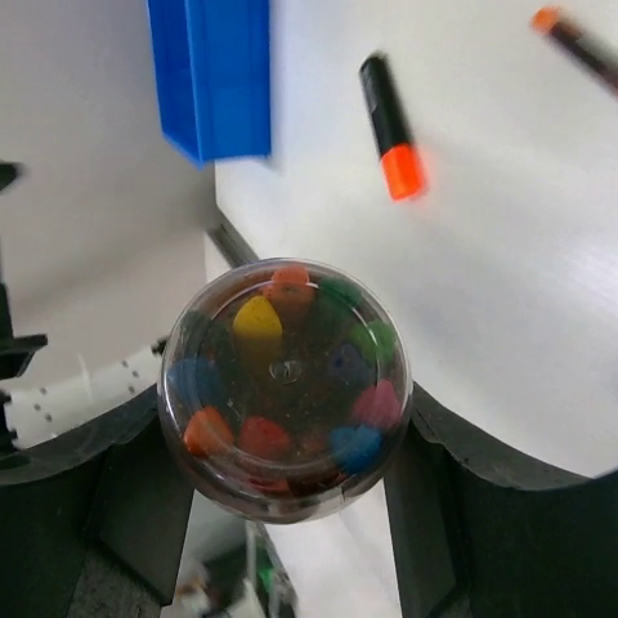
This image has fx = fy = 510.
[INFO] d(the blue tray near [210, 44], the black-orange highlighter near [395, 147]): 26.3cm
[INFO] the black-orange highlighter near [395, 147] measured length: 10.6cm
[INFO] closest between the black-orange highlighter near [395, 147] and the blue tray: The black-orange highlighter
[INFO] width of the black-orange highlighter near [395, 147] in scene: 2.3cm
